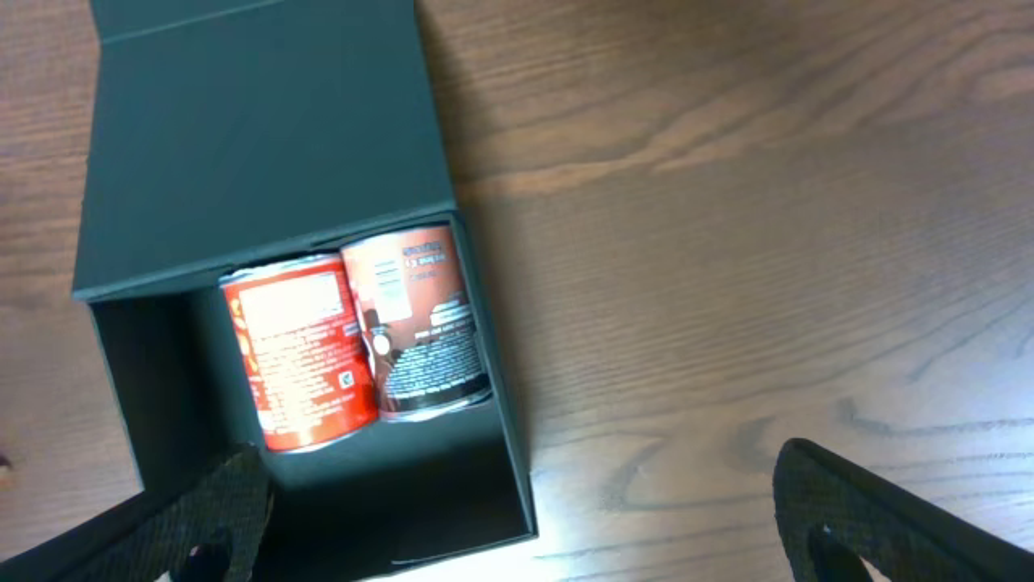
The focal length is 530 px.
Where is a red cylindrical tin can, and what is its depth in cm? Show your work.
Position in the image: (407, 285)
Endpoints: (395, 233), (438, 414)
Span in pixels = √((438 - 395)² + (414 - 233)²) = 186 px
Physical span ≈ 9.9 cm
Depth = focal length × physical span / span in pixels = 530 × 9.9 / 186 = 28.2 cm
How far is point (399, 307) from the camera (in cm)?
27.9
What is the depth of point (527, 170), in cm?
34.7
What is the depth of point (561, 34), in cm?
34.3
